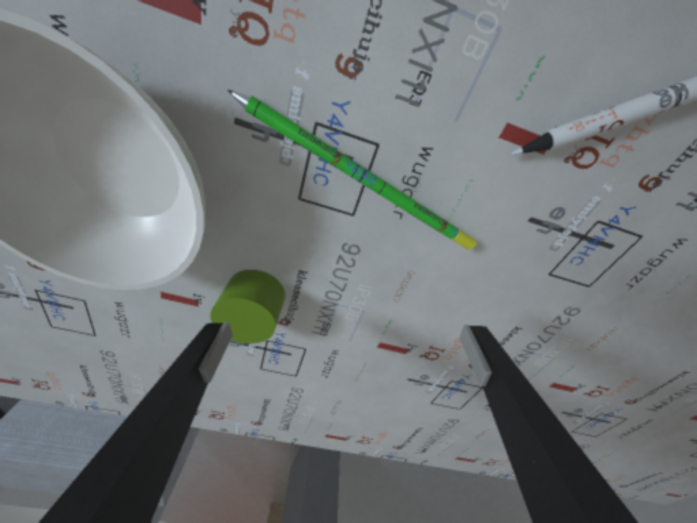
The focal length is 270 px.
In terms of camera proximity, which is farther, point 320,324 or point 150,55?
point 320,324

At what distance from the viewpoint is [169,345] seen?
0.697 ft

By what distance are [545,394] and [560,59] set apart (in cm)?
25.0

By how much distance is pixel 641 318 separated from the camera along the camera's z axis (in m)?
0.185

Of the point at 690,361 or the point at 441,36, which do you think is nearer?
the point at 441,36

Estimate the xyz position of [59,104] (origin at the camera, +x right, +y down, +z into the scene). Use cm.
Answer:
(-12.3, -6.7, 11.7)

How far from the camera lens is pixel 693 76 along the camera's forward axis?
0.363 feet

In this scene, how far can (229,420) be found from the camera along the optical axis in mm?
276

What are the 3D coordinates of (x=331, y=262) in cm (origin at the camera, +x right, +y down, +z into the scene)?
(-1.0, 0.0, 16.5)

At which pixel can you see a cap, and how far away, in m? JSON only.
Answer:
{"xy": [249, 305], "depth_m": 0.150}

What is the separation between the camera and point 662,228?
0.148 meters

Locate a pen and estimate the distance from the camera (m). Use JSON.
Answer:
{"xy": [350, 168], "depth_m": 0.127}

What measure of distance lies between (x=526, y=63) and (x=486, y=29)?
2.1cm

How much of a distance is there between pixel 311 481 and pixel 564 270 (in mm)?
1714

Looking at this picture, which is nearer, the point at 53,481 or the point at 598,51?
the point at 598,51

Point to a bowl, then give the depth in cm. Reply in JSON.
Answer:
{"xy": [90, 166], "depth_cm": 13.2}

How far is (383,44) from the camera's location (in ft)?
0.351

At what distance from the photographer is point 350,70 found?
0.367 feet

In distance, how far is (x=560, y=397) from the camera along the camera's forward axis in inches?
9.46

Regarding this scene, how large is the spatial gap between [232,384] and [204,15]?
0.813 ft
